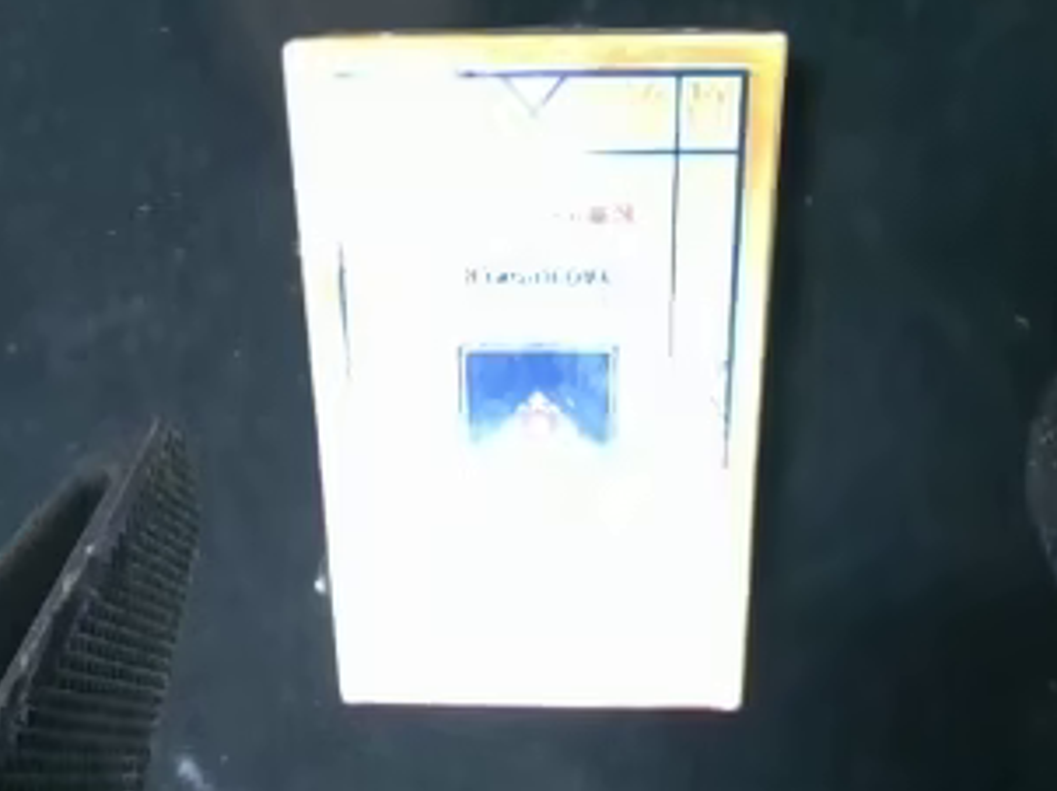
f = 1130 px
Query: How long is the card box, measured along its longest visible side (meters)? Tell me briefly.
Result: Somewhere around 0.095 metres.
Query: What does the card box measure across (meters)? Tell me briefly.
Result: Looks like 0.060 metres.
